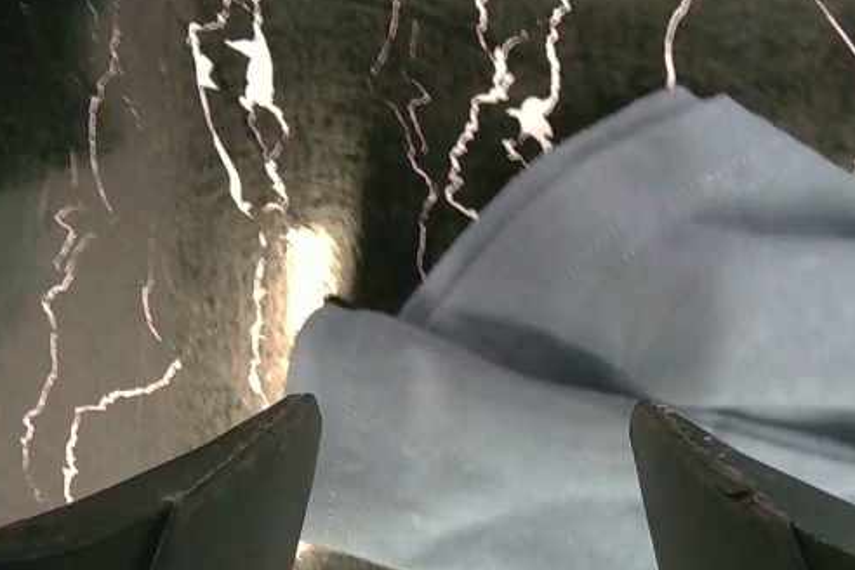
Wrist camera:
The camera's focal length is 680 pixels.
axial distance tip to the grey-blue cloth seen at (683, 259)	29 mm
left or right from the jaws to the grey-blue cloth	right
